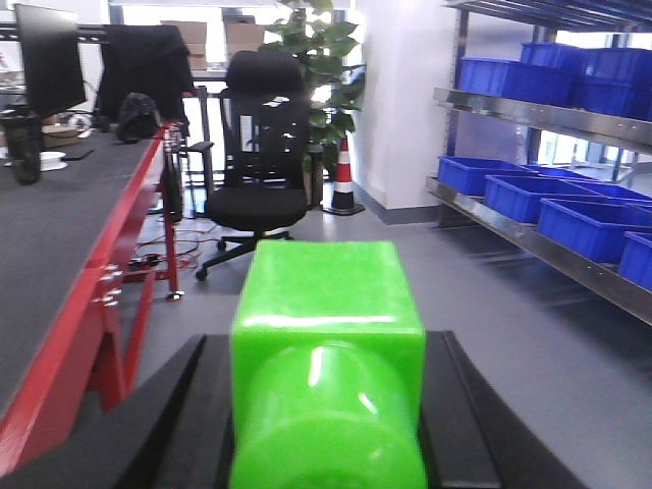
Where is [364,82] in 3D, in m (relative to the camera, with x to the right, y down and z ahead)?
(0.325, -0.917, 3.289)

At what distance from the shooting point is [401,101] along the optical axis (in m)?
2.874

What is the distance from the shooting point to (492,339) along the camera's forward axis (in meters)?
1.942

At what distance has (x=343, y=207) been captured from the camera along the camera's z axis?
3.333m

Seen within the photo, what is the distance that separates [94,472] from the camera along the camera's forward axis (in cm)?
6.9

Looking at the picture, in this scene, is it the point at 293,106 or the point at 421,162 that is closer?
the point at 293,106

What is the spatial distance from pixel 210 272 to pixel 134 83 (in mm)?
955

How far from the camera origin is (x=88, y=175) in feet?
4.820

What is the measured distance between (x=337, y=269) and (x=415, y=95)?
2.918 metres

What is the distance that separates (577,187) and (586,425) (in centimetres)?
121.5

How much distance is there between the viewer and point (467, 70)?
247.3cm

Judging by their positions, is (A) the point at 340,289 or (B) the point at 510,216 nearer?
(A) the point at 340,289

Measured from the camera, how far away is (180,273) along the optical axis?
8.230 ft

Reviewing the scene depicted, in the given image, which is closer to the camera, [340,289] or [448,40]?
[340,289]

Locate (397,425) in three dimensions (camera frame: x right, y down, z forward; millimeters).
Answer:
(13, 31, 78)

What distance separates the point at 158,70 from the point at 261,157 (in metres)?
0.637

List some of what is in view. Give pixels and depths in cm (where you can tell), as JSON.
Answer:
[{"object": "striped cone", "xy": [343, 178]}, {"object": "metal shelf", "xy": [531, 112], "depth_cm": 209.0}, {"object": "green block", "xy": [329, 376], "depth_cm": 8.1}]

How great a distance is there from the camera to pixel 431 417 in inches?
3.41
